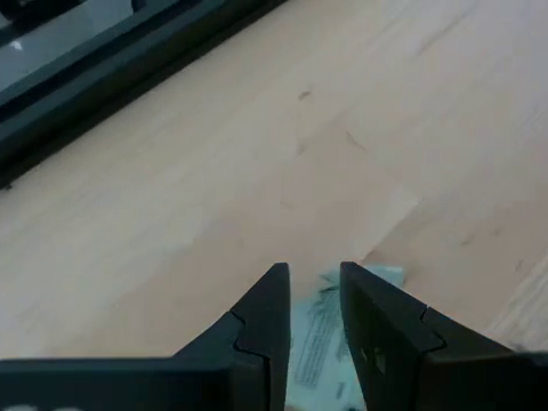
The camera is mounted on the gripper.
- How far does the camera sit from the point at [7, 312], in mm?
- 123 millimetres
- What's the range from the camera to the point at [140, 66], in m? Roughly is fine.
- 0.15 metres
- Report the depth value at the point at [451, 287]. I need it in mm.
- 131 millimetres
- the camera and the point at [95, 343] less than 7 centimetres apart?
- No
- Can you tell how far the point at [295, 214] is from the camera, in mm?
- 139 millimetres
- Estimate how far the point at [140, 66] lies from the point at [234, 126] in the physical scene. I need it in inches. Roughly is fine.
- 2 inches
